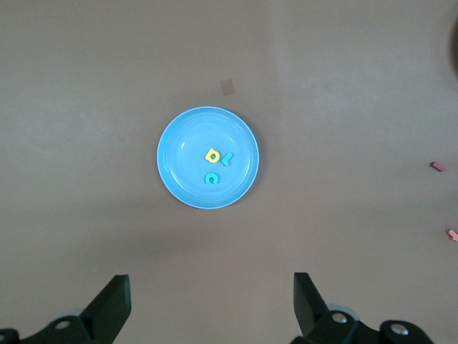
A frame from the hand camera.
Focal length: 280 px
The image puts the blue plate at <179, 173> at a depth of 21.9 inches.
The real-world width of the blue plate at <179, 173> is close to 7.8 inches.
